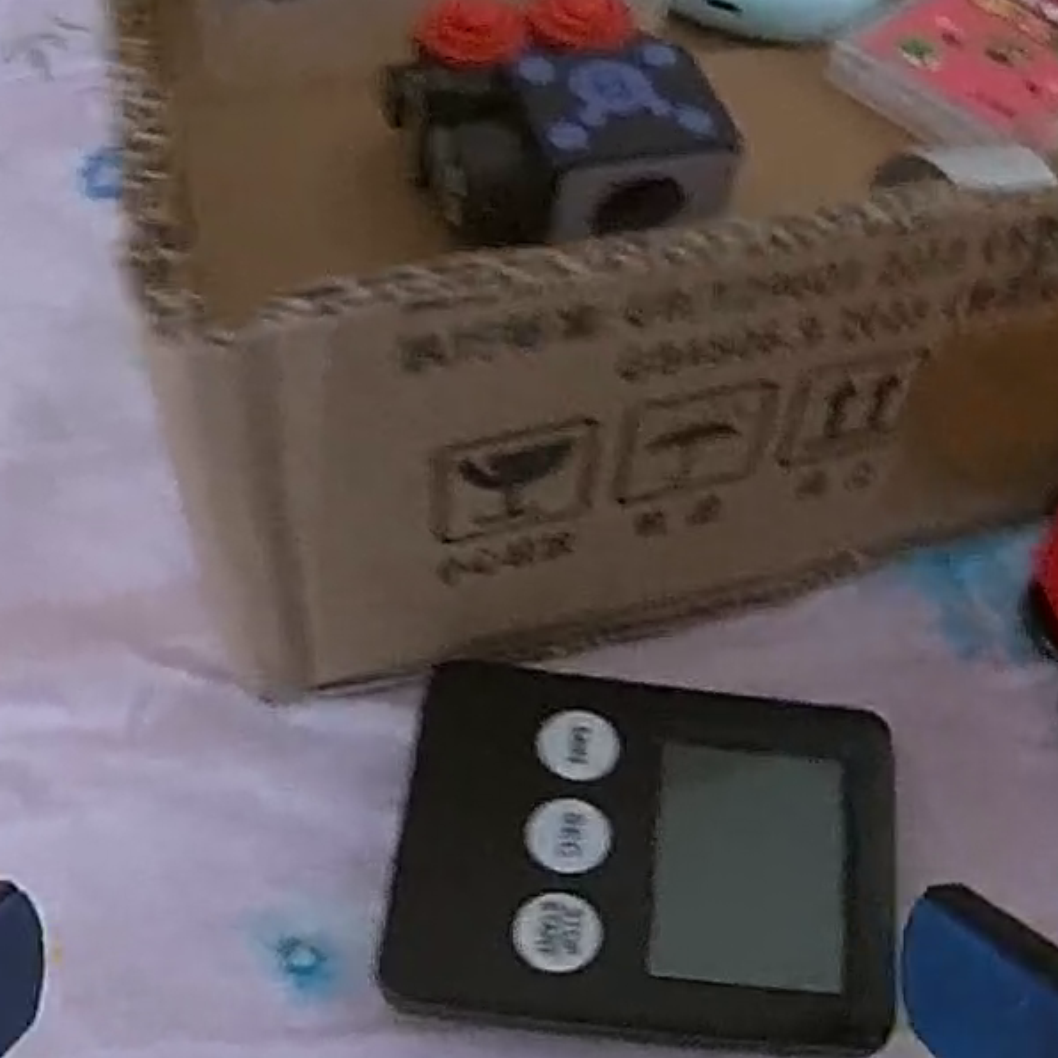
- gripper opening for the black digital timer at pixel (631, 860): 0.067 m
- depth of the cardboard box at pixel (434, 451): 0.152 m
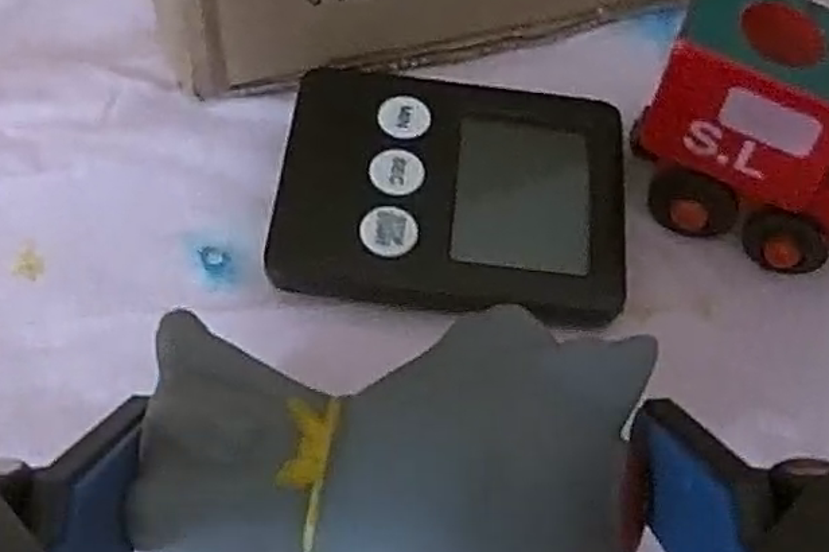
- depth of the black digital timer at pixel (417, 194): 0.193 m
